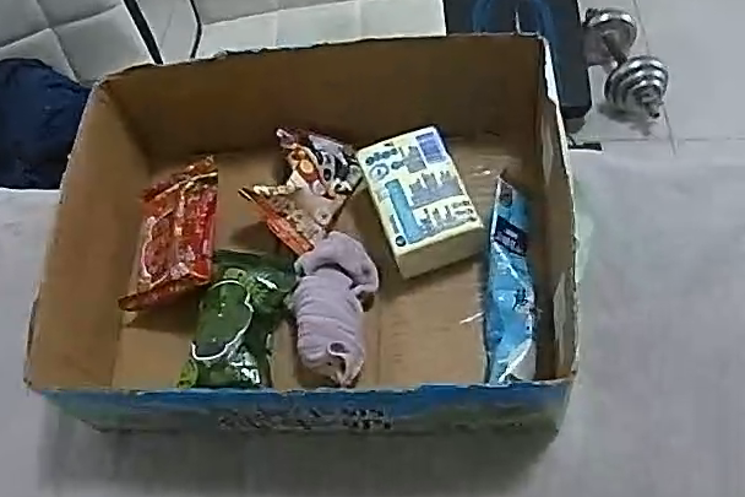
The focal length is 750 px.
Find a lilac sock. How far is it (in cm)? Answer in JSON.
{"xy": [333, 301], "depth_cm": 50.4}
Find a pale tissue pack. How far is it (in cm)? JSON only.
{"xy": [423, 201], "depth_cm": 51.5}
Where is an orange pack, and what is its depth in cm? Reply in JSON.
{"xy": [306, 188], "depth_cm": 54.9}
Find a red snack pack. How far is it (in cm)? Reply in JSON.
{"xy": [174, 252], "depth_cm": 54.4}
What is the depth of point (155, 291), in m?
0.540
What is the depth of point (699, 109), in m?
1.388
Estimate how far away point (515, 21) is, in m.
1.384
